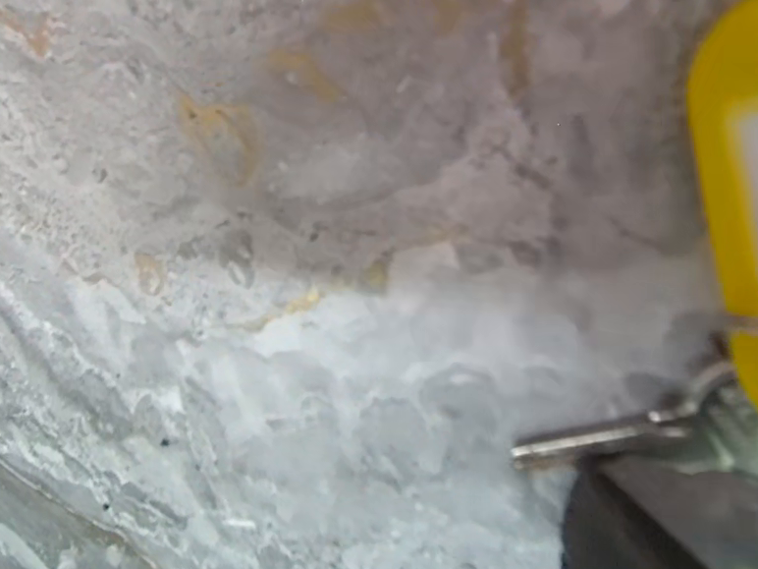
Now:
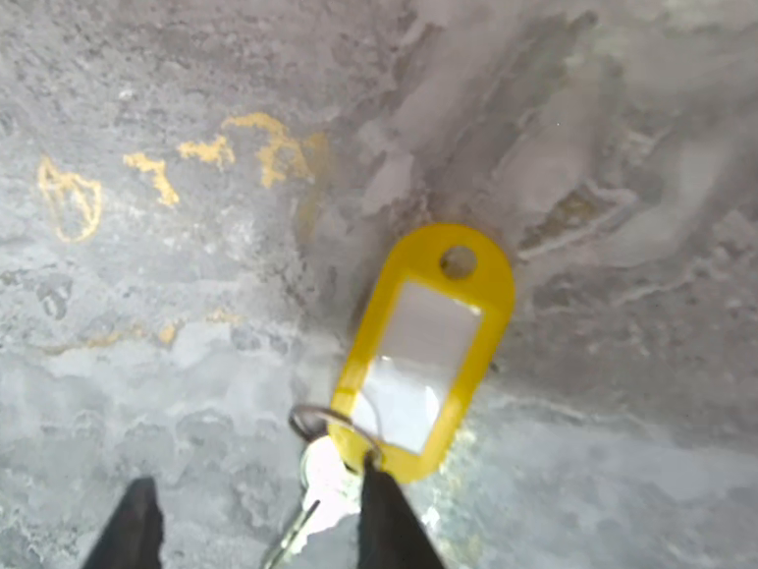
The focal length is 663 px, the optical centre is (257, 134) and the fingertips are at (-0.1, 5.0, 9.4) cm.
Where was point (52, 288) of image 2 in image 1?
[232, 250]
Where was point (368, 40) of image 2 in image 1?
out of view
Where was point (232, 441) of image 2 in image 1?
[499, 405]
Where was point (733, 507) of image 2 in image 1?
out of view
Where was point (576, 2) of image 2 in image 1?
out of view
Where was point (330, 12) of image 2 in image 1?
out of view
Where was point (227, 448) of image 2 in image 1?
[494, 416]
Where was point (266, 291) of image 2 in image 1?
[488, 181]
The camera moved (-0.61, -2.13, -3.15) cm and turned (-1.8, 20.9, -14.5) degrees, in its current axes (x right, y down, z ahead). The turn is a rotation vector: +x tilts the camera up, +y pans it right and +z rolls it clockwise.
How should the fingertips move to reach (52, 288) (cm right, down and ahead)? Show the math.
Match in image 1: (232, 250)
Lens distortion: small
With the camera's turn undone = (232, 250) rotated by (1.8, -20.9, 14.5) degrees = (-51, 195)
Parallax in x = -51 − 52 = -103 px
Pixels from centre = -51 − 257 = -308 px
Depth = (focal length × move right − pixels from centre × move ahead) ÷ parallax = (663 × (-0.61) − (-308) × (-3.15)) ÷ (-103) = (-404.43 − 970.2) ÷ (-103) = -1374.63 ÷ (-103) = 13.3 cm
Right of the camera ≈ -4.1 cm
Down from the camera ≈ 2.9 cm
From the fingertips = (right, down, depth) − fingertips = (-4.1, 2.9, 13.3) − (-0.1, 5.0, 9.4) = (-4.0, -2.1, 3.9) cm
Would closing now pinch that exact spot? no
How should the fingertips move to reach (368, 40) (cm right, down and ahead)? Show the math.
Match in image 1: out of view, so can't triangulate
Estimated depth ≈ 10.7 cm
Right of the camera = (x − centre x) × depth ÷ focal length = (368 − 257) × 10.7 ÷ 663 = 1.8 cm
Down from the camera = (y − centre y) × depth ÷ focal length = (40 − 134) × 10.7 ÷ 663 = -1.5 cm
From the fingertips = (right, down, depth) − fingertips = (1.8, -1.5, 10.7) − (-0.1, 5.0, 9.4) = (1.9, -6.5, 1.3) cm
Would closing now pinch that exact spot? no
